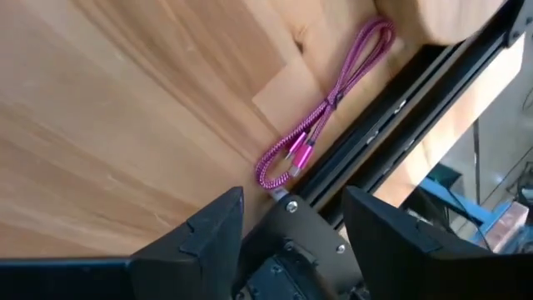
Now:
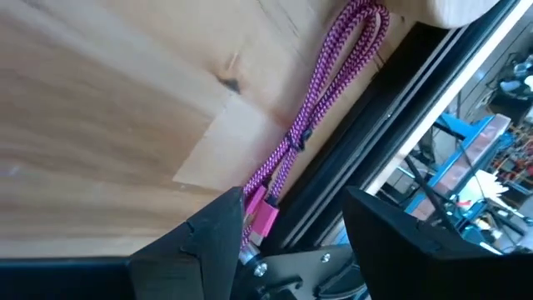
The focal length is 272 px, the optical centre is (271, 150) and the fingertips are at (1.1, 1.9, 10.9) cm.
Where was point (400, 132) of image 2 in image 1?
[408, 134]
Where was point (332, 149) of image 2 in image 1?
[356, 128]
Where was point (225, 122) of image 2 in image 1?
[290, 72]
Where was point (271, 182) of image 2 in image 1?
[310, 132]
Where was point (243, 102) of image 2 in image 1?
[303, 62]
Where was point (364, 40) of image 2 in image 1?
[379, 45]
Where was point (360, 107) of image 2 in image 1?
[376, 101]
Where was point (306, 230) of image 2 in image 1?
[328, 200]
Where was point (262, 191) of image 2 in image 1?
[304, 135]
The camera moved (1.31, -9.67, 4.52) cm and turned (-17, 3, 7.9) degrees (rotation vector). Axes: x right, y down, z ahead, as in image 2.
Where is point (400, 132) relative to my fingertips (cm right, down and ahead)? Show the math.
In image 1: (408, 134)
Lens distortion: small
Corrected for the turn = (408, 134) rotated by (17, -3, -7.9) degrees = (391, 31)
Disparity in y = 31 − 132 = -101 px
Pixels from centre = 31 − 150 = -119 px
Depth = (focal length × move down − pixels from centre × move ahead) ÷ disparity = (272 × (-9.67) − (-119) × 4.52) ÷ (-101) = (-2630.24 − (-537.88)) ÷ (-101) = -2092.36 ÷ (-101) = 20.7 cm
Right of the camera = (x − centre x) × depth ÷ focal length = (400 − 271) × 20.7 ÷ 272 = 9.8 cm
Down from the camera = (y − centre y) × depth ÷ focal length = (132 − 150) × 20.7 ÷ 272 = -1.4 cm
From the fingertips = (right, down, depth) − fingertips = (9.8, -1.4, 20.7) − (1.1, 1.9, 10.9) = (8.7, -3.3, 9.8) cm
Between the fingers? no
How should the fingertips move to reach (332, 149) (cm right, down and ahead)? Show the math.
In image 1: (356, 128)
Lens distortion: small
Corrected for the turn = (356, 128) rotated by (17, -3, -7.9) degrees = (337, 32)
Disparity in y = 32 − 149 = -117 px
Pixels from centre = 32 − 150 = -118 px
Depth = (focal length × move down − pixels from centre × move ahead) ÷ disparity = (272 × (-9.67) − (-118) × 4.52) ÷ (-117) = (-2630.24 − (-533.36)) ÷ (-117) = -2096.88 ÷ (-117) = 17.9 cm
Right of the camera = (x − centre x) × depth ÷ focal length = (332 − 271) × 17.9 ÷ 272 = 4.0 cm
Down from the camera = (y − centre y) × depth ÷ focal length = (149 − 150) × 17.9 ÷ 272 = -0.1 cm
From the fingertips = (right, down, depth) − fingertips = (4.0, -0.1, 17.9) − (1.1, 1.9, 10.9) = (2.9, -2.0, 7.0) cm
Between the fingers? no
